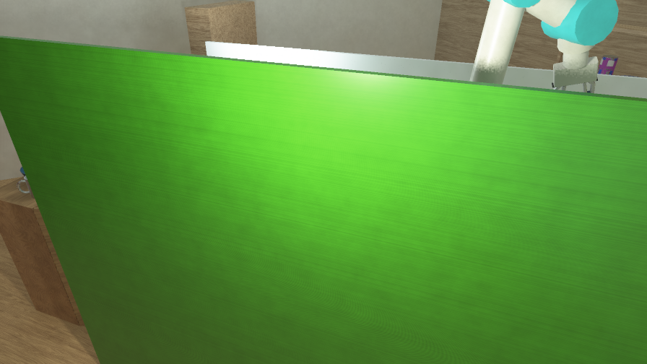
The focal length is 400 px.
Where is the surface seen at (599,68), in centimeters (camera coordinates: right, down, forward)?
(152.1, -62.6, 220.2)

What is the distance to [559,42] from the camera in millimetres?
968

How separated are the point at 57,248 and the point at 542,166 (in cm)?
156.5

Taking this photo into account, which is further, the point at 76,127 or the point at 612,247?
the point at 76,127

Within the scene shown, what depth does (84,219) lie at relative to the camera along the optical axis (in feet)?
4.281

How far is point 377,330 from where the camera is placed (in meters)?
1.049

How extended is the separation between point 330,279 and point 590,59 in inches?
33.75

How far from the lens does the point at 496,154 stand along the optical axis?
2.404ft

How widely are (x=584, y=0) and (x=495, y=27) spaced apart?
0.180 meters

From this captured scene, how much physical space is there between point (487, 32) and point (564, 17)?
162 mm

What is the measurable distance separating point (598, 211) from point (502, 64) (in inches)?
16.74

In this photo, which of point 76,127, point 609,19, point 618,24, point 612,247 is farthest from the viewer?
point 618,24

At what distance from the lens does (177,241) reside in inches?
46.57

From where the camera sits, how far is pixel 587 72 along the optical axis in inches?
39.84

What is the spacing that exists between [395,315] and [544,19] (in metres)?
0.790

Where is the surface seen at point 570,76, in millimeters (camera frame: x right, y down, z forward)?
(636, -271, 1031)

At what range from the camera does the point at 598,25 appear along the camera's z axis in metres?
0.885

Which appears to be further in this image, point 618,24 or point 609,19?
point 618,24

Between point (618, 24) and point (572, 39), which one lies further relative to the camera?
point (618, 24)

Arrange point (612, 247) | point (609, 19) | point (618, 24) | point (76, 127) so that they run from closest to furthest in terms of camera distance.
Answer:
point (612, 247) → point (609, 19) → point (76, 127) → point (618, 24)

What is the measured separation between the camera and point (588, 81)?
1030 mm

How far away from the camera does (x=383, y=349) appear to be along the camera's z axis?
107.4 centimetres

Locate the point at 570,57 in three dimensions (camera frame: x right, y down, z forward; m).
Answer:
(0.607, -0.306, 0.981)
